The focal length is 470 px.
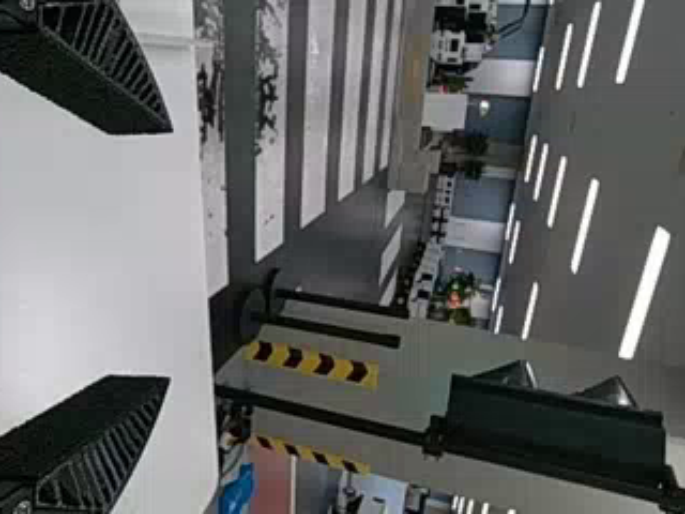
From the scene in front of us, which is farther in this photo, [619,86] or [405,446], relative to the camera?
[619,86]

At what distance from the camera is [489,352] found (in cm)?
291.1

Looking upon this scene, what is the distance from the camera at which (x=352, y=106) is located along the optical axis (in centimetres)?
417.4

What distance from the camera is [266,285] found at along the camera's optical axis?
2928mm

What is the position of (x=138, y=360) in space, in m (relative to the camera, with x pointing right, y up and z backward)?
(-0.260, -0.132, -0.584)

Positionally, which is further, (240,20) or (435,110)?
(435,110)

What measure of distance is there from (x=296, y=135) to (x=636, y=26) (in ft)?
15.040

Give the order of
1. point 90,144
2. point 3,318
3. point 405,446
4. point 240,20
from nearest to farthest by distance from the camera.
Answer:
1. point 3,318
2. point 90,144
3. point 240,20
4. point 405,446

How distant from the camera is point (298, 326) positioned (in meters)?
2.587

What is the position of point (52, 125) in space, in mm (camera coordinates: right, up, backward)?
(-265, 120, -416)

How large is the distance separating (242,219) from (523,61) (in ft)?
44.383

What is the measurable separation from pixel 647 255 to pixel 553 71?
27.090ft

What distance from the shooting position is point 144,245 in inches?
22.25

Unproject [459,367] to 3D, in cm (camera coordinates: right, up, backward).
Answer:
(67.9, -64.4, -272.0)

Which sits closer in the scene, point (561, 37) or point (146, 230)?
point (146, 230)

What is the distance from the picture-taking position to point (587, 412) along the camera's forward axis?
5.322 feet

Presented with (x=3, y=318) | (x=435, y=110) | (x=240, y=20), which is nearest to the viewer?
(x=3, y=318)

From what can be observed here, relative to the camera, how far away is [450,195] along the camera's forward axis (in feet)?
48.917

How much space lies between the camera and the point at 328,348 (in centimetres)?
277.0

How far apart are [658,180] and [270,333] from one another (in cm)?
351.7

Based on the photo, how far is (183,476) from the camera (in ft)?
2.418

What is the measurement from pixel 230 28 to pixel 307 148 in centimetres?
125.0

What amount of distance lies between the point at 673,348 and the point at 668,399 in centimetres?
97.5
